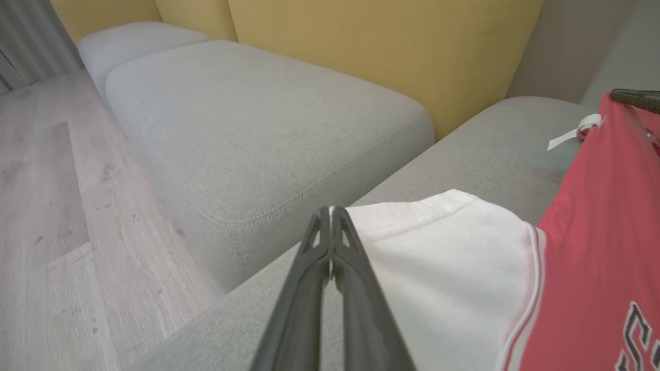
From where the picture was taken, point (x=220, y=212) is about 14.7in away.
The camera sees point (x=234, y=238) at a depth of 14.2in.
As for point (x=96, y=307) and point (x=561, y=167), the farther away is point (x=96, y=307).
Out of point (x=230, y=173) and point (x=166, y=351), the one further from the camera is point (x=230, y=173).
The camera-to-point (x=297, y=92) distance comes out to 23.4in.
